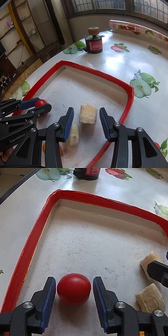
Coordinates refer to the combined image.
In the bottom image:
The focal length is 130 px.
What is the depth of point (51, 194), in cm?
16.6
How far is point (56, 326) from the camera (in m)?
0.11
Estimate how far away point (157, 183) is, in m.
0.31
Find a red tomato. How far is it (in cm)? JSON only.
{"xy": [73, 292], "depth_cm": 10.8}
